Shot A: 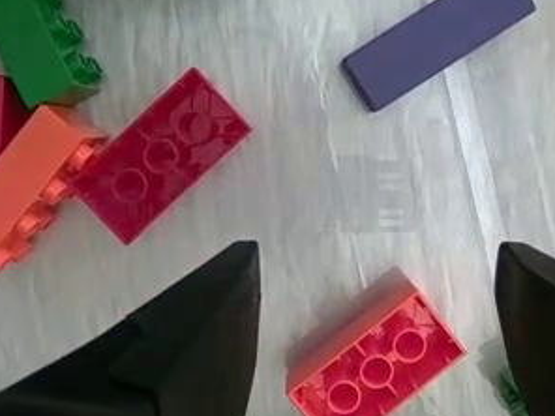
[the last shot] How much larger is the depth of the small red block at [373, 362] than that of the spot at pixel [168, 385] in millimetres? ~176 millimeters.
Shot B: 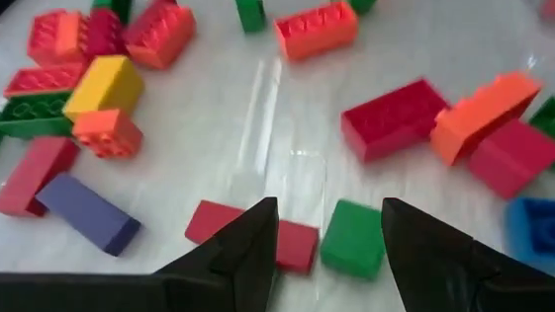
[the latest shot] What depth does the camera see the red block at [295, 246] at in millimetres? ~176 millimeters.
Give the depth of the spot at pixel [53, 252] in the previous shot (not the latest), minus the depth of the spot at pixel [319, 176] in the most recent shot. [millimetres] 42 millimeters.
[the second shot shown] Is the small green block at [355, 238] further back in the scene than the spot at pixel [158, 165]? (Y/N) N.
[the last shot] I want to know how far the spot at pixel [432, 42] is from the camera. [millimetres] ~265 millimeters.
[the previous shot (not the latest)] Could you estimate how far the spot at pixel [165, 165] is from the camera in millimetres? ~229 millimeters.
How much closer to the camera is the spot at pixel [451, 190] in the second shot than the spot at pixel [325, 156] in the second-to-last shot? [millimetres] 56 millimeters.
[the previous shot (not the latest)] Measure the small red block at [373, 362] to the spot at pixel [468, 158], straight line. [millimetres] ~91 millimeters.
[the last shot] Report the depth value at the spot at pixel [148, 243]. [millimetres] ~208 millimeters.
